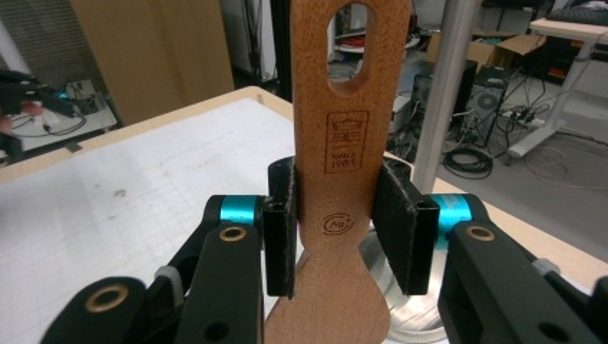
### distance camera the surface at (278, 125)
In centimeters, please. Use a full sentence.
Along the camera's viewing axis, the surface at (278, 125) is 63.6 cm out.

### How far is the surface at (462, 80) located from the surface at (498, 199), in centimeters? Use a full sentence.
The real-world distance between the surface at (462, 80) and the surface at (498, 199) is approximately 66.3 cm.

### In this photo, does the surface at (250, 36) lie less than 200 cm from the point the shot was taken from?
yes

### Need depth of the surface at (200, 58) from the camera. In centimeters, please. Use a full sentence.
From the lens, the surface at (200, 58) is about 187.6 cm away.

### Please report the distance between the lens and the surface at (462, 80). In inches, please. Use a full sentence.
The camera is separated from the surface at (462, 80) by 63.8 in.

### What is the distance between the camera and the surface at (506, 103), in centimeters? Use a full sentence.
Relative to the camera, the surface at (506, 103) sits at a depth of 200.9 cm.

